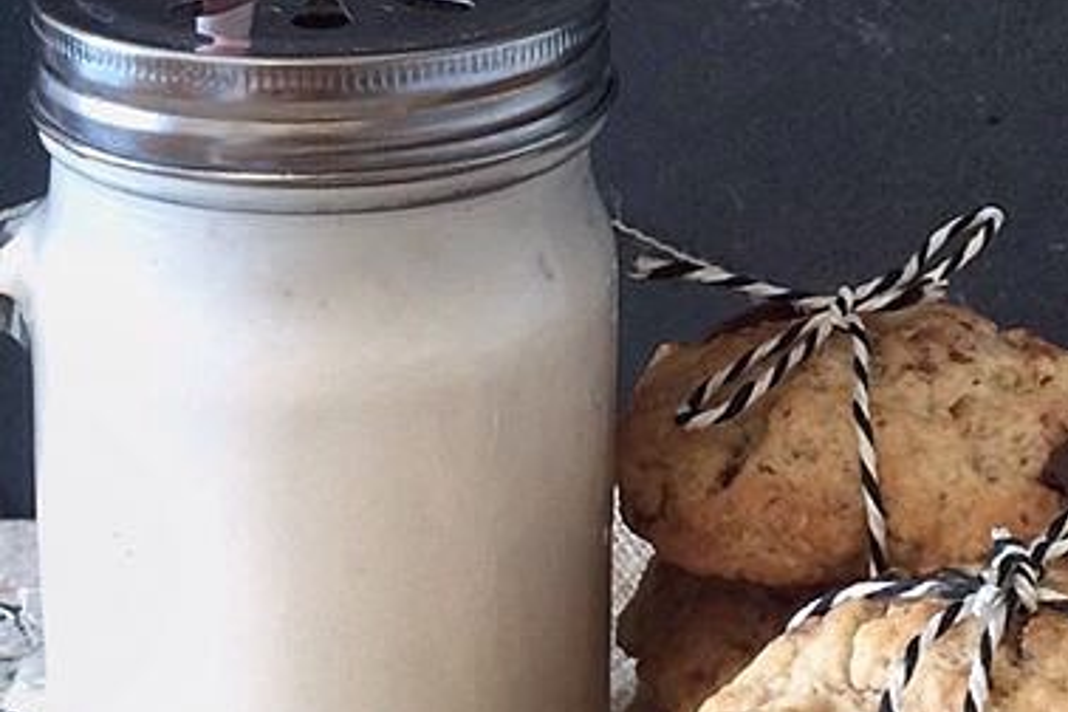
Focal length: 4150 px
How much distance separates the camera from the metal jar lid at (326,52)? 0.473 m
